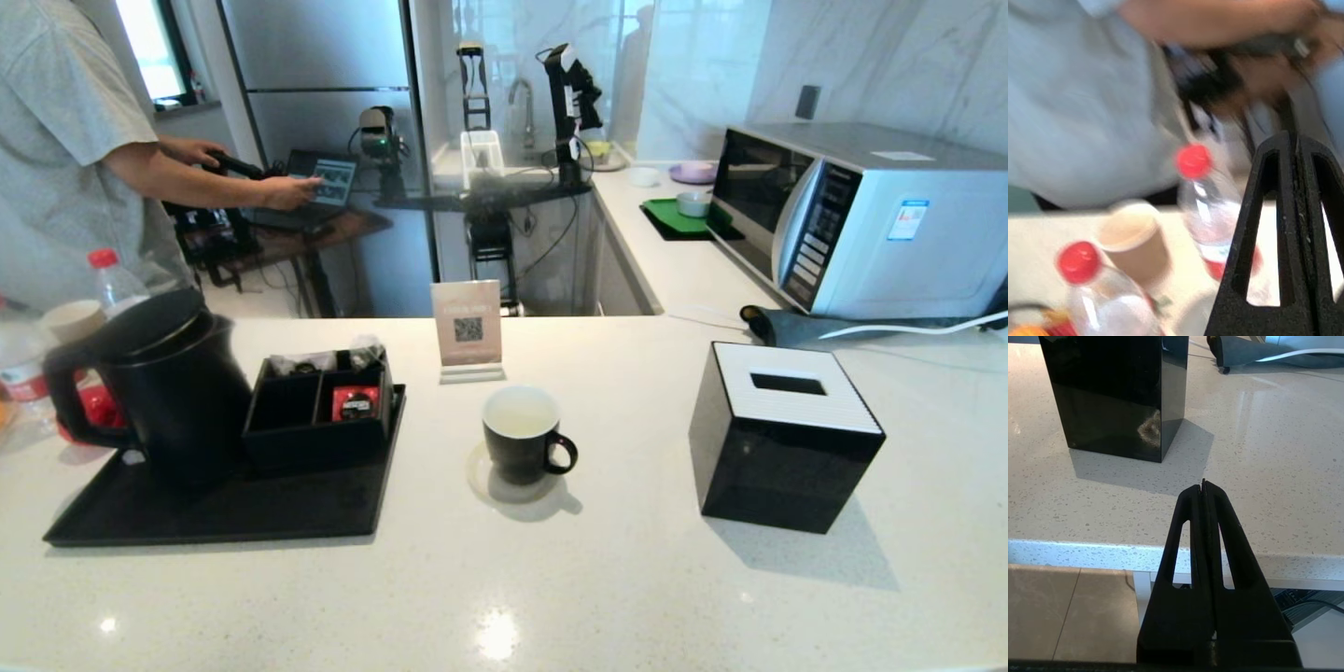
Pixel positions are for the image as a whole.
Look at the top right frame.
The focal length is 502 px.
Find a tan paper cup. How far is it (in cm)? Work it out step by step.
Pixel: (1132, 251)
Edges: (1110, 211), (1170, 271)
Size in pixels = sqrt((1170 - 1110)^2 + (271 - 211)^2) = 85 px
Physical size ≈ 10.5 cm
Depth = focal length * physical size / size in pixels = 502 * 10.5 / 85 = 62.0 cm
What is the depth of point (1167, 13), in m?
0.683
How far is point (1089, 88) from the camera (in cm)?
74.7
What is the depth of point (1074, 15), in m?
0.687
